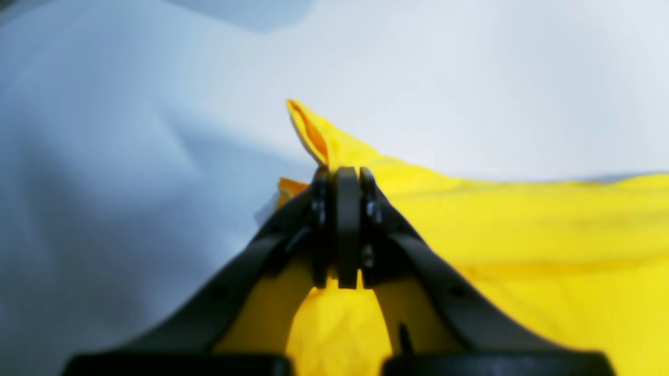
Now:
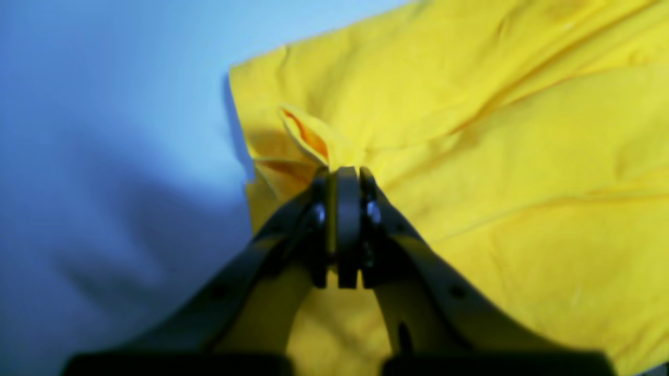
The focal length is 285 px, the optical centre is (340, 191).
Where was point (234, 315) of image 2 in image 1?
on the gripper
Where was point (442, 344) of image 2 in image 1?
on the gripper
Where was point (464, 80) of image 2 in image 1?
hidden
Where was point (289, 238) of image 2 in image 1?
on the gripper
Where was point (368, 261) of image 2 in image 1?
on the gripper
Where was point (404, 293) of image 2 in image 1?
on the gripper
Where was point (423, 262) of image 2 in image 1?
on the gripper
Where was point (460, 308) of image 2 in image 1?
on the gripper
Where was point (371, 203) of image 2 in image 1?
on the gripper
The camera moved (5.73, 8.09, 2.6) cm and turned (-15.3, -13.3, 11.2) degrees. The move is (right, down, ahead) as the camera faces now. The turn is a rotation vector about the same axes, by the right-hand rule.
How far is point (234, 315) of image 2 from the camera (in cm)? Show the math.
In image 1: it moves with the camera, so can't triangulate
Estimated depth ≈ 5.6 cm
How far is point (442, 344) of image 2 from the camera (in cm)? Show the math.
In image 1: it moves with the camera, so can't triangulate
Estimated depth ≈ 5.7 cm
